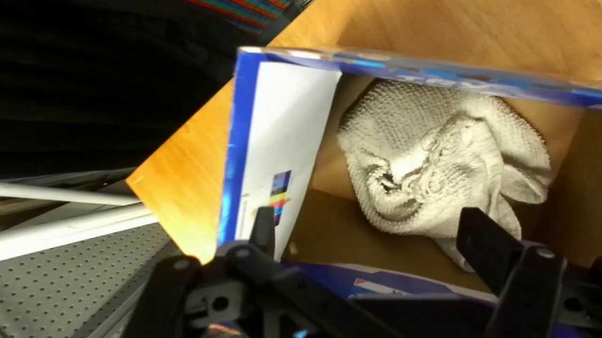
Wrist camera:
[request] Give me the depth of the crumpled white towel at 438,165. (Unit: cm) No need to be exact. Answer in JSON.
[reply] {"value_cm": 34}
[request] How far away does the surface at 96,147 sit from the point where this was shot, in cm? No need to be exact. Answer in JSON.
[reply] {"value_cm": 55}
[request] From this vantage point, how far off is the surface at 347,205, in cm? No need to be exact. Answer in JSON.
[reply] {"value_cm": 39}
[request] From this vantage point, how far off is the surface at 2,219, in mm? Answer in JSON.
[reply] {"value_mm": 885}
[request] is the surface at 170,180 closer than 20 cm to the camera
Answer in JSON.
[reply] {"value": false}
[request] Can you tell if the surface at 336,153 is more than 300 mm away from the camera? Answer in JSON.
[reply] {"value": true}
